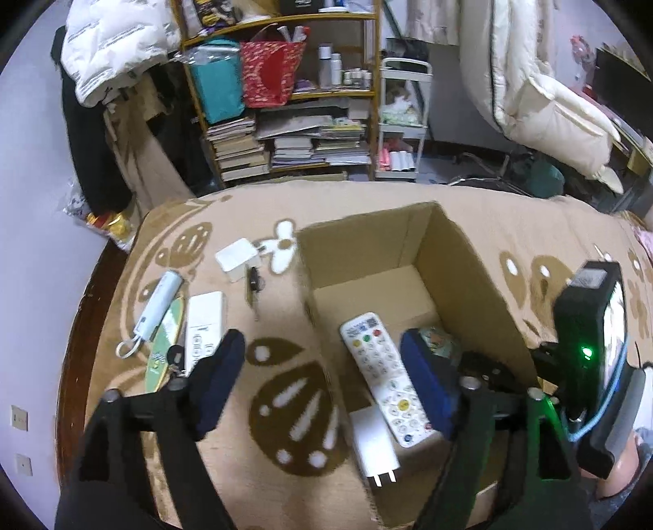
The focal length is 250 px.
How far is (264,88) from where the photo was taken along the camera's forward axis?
682 mm

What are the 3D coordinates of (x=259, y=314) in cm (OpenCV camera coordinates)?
(-7.6, 5.8, 29.2)

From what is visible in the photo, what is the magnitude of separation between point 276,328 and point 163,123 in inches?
39.88

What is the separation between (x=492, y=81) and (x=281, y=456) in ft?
3.139

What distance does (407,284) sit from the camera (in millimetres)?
300

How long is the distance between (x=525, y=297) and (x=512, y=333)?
0.632ft

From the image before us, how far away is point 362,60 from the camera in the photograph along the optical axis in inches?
32.74

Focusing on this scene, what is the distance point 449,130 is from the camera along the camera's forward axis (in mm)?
1134

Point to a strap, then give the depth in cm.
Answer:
[127, 349], 27.4 cm

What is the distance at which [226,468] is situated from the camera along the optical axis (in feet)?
0.613

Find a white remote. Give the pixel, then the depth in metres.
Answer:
[384, 375], 0.227 metres

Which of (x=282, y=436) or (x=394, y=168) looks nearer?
(x=282, y=436)

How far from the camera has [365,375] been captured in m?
0.229

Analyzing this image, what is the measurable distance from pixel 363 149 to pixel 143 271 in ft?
3.214

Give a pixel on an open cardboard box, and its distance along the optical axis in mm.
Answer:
(469,261), 198 mm

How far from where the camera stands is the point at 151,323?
0.943ft

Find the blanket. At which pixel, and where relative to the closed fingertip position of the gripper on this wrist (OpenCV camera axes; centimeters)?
[286,408], offset (-3.8, 11.2, 9.9)

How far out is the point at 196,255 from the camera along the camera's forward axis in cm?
36.4

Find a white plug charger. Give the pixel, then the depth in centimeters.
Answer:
(374, 444), 16.4 centimeters

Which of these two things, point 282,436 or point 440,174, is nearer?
point 282,436

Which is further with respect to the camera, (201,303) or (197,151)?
(197,151)

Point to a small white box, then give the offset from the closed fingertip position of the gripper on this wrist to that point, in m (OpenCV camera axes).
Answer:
(239, 259), offset (-0.108, -0.043, 0.184)

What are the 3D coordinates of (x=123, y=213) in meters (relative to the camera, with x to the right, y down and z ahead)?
(-0.812, -0.213, 0.775)
